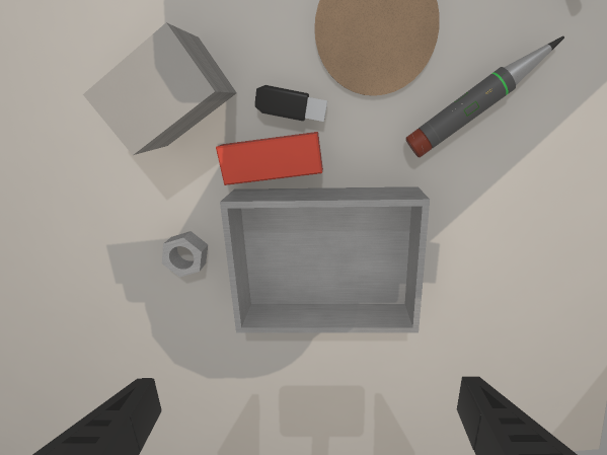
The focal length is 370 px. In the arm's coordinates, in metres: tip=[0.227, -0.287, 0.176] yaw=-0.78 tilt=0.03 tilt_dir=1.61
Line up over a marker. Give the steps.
Marker: at (475, 101)
Going straight down, the gripper lands at: (324, 218)
Error right in the image: about 0.107 m
Error up in the image: about 0.090 m
Image right, in the arm's axes = (cos(yaw), sin(yaw)) = (cos(-0.78), sin(-0.78)) = (0.711, -0.703)
Image up, in the arm's axes = (-sin(yaw), cos(yaw)) = (0.703, 0.711)
Move = error right * image right + error up * image up = 0.107 * (0.711, -0.703) + 0.090 * (0.703, 0.711) = (0.139, -0.011) m
New position = tip + move = (0.227, -0.287) + (0.139, -0.011) = (0.366, -0.298) m
Distance to move = sqrt(0.139^2 + (-0.011)^2) = 0.139 m
Lined up before moving (within 0.02 m)? 0.139 >= 0.02, so no
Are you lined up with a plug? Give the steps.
Plug: at (289, 103)
Going straight down, the gripper lands at: (324, 218)
Error right in the image: about -0.024 m
Error up in the image: about 0.090 m
Image right, in the arm's axes = (cos(yaw), sin(yaw)) = (cos(-0.78), sin(-0.78)) = (0.711, -0.703)
Image up, in the arm's axes = (-sin(yaw), cos(yaw)) = (0.703, 0.711)
Move = error right * image right + error up * image up = -0.024 * (0.711, -0.703) + 0.090 * (0.703, 0.711) = (0.046, 0.081) m
New position = tip + move = (0.227, -0.287) + (0.046, 0.081) = (0.273, -0.206) m
Distance to move = sqrt(0.046^2 + 0.081^2) = 0.093 m
Lined up (within 0.02 m)? 0.093 >= 0.02, so no
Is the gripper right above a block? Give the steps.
Block: at (270, 158)
Going straight down, the gripper lands at: (324, 218)
Error right in the image: about -0.039 m
Error up in the image: about 0.053 m
Image right, in the arm's axes = (cos(yaw), sin(yaw)) = (cos(-0.78), sin(-0.78)) = (0.711, -0.703)
Image up, in the arm's axes = (-sin(yaw), cos(yaw)) = (0.703, 0.711)
Move = error right * image right + error up * image up = -0.039 * (0.711, -0.703) + 0.053 * (0.703, 0.711) = (0.010, 0.065) m
New position = tip + move = (0.227, -0.287) + (0.010, 0.065) = (0.237, -0.222) m
Distance to move = sqrt(0.010^2 + 0.065^2) = 0.066 m
Lined up (within 0.02 m)? 0.066 >= 0.02, so no
